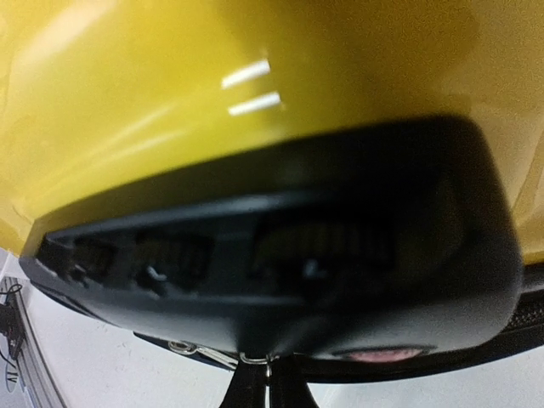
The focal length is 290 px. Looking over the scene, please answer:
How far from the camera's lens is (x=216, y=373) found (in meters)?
0.207

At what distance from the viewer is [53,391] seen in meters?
0.280

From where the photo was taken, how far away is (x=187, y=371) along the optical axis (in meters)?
0.219

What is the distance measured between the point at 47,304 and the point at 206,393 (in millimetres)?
400

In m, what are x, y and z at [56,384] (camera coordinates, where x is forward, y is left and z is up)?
(0.293, 0.305, -0.262)

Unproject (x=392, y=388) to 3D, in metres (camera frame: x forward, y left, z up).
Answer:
(0.146, -0.079, -0.114)

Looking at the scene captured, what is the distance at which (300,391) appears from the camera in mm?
63

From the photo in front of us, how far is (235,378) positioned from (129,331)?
0.265m

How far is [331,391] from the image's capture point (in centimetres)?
16.2

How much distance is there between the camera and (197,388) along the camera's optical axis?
0.678 ft

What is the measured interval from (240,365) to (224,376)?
156mm

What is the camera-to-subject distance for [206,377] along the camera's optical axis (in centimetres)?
20.8

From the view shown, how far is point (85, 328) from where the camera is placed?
315 millimetres

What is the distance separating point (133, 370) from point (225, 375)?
0.119 m

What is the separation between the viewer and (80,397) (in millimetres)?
261

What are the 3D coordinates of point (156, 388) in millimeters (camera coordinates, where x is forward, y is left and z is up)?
(224, 102, -171)
